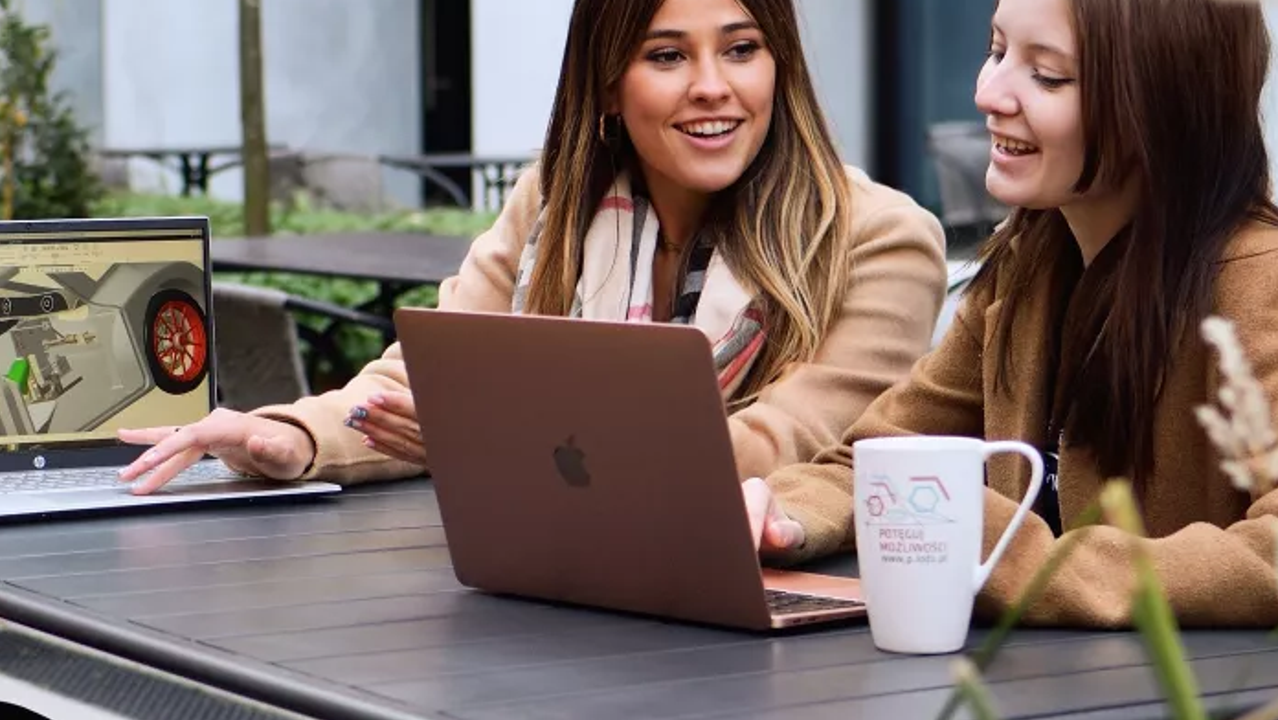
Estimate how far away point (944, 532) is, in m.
2.246
